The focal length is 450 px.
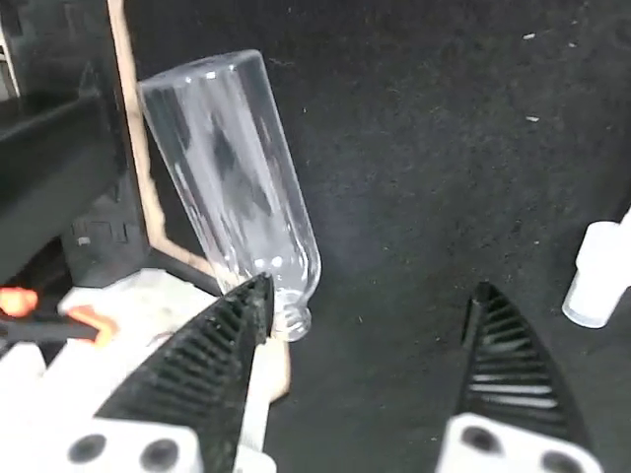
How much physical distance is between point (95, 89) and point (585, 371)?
0.852 feet

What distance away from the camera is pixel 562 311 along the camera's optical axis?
210mm

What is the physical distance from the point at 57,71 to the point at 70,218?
55 millimetres

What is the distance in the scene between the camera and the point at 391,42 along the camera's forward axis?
158 millimetres

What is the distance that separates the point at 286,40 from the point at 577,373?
0.21 meters

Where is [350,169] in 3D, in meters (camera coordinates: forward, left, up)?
(0.181, -0.017, 0.025)

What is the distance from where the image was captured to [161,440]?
7.5cm

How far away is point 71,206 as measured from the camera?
163 millimetres

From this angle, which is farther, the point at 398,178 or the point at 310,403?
the point at 310,403

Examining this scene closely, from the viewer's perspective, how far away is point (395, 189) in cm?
18.4

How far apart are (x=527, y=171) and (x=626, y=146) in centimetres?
3.7

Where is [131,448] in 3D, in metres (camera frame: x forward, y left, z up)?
(0.073, 0.029, -0.035)

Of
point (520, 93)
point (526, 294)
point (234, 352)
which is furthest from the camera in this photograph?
point (526, 294)

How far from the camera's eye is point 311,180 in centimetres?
18.4

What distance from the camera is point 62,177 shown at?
0.16 m

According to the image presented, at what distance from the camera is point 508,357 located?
0.315ft

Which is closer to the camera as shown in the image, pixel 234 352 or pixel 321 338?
pixel 234 352

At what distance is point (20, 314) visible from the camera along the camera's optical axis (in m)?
0.20

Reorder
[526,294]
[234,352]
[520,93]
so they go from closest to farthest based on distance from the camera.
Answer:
[234,352]
[520,93]
[526,294]

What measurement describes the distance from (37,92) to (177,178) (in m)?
0.06

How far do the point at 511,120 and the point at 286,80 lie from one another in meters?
0.09

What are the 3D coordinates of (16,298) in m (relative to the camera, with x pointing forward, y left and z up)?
(0.197, 0.128, -0.029)
